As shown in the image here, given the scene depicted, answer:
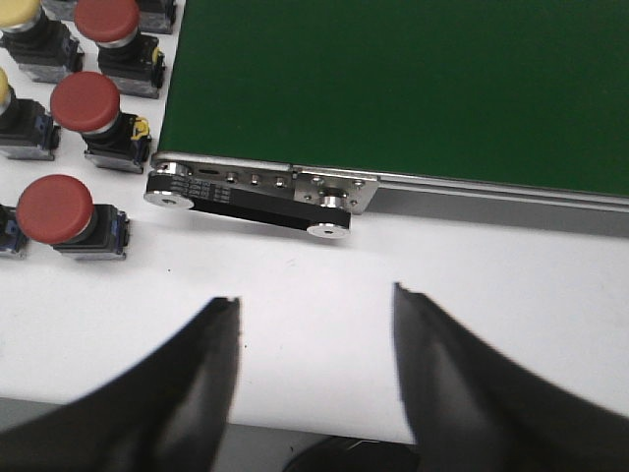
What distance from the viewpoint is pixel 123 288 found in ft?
1.039

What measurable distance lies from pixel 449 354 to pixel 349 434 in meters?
0.240

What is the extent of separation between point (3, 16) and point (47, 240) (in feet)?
0.462

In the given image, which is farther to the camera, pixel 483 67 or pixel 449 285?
pixel 449 285

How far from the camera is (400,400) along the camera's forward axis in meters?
0.306

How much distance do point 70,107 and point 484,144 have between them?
0.236 metres

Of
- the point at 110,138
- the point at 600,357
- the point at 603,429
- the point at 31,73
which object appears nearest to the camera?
the point at 603,429

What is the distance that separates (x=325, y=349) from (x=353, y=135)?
5.45 inches

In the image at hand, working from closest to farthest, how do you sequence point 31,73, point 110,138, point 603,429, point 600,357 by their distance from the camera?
1. point 603,429
2. point 110,138
3. point 600,357
4. point 31,73

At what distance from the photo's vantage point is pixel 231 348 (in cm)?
10.7

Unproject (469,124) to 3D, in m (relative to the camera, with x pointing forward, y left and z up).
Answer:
(0.287, -0.091, 0.053)

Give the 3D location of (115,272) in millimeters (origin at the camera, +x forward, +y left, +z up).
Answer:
(319, 132, -39)

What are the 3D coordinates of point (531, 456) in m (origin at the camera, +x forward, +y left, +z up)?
(0.061, -0.027, -0.030)

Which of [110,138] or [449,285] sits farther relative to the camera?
[449,285]

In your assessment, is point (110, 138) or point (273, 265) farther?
point (273, 265)

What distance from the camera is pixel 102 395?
7.4 cm

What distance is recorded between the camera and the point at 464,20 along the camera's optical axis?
30.7 cm

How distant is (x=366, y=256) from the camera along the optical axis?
0.332 meters

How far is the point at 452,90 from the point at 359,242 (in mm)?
115

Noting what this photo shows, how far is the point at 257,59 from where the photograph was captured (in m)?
0.292

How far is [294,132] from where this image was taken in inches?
10.98

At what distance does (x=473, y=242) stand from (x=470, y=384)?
0.274m

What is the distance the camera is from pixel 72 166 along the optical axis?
0.338 m
